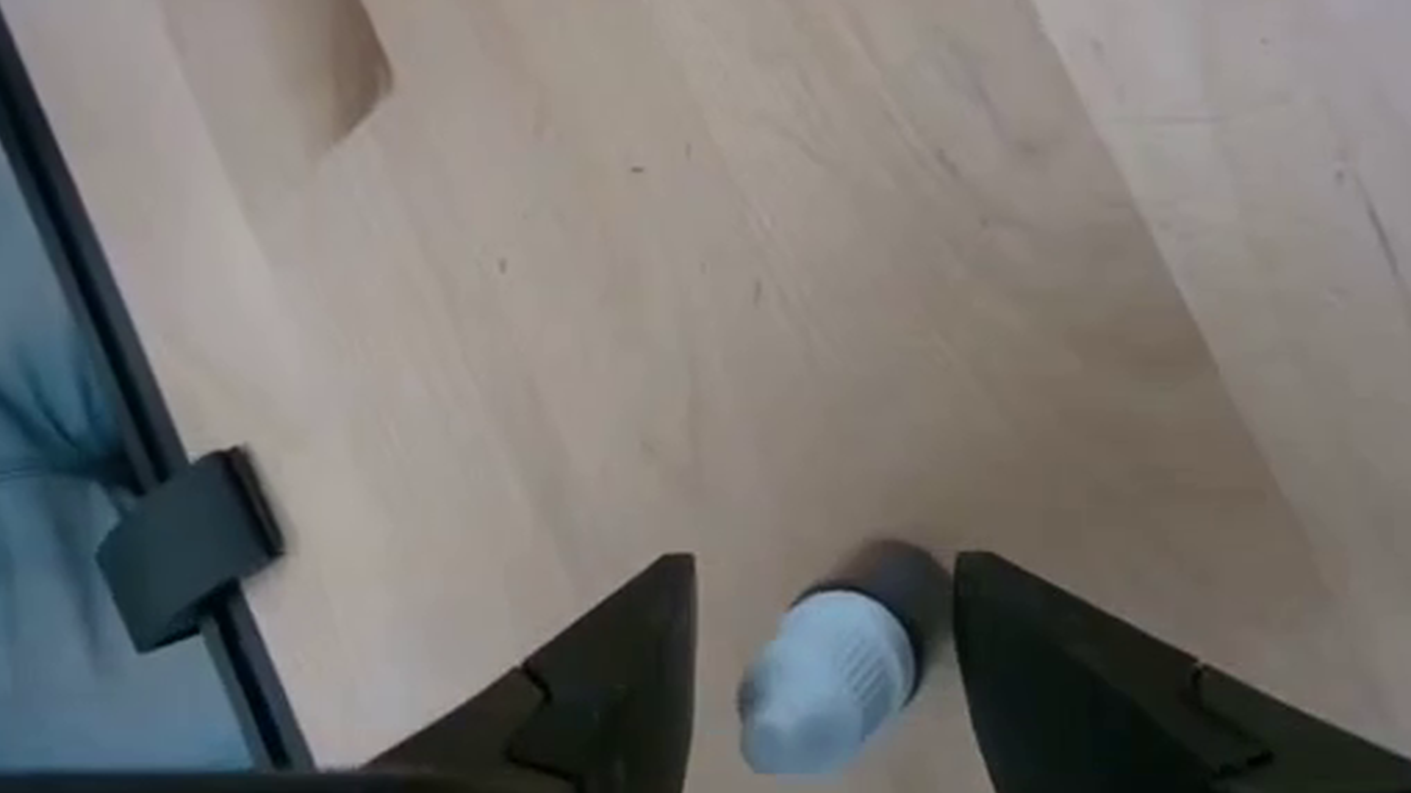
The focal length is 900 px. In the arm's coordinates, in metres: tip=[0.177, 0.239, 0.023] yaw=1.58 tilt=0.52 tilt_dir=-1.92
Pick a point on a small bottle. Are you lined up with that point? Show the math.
Small bottle: pixel (827, 680)
Going straight down, the gripper lands at: (823, 589)
Error right in the image ≈ 0.007 m
Error up in the image ≈ -0.003 m
Image right, in the arm's axes = (cos(yaw), sin(yaw)) = (cos(1.58), sin(1.58)) = (-0.009, 1.000)
Image up, in the arm's axes = (-sin(yaw), cos(yaw)) = (-1.000, -0.009)
Move = error right × image right + error up × image up = 0.007 × (-0.009, 1.000) + (-0.003) × (-1.000, -0.009) = (0.003, 0.007) m
Target = tip + move = (0.177, 0.239) + (0.003, 0.007) = (0.180, 0.246) m
Distance to move = √(0.003² + 0.007²) = 0.008 m
Lined up (within 0.02 m)? 0.008 < 0.02, so yes
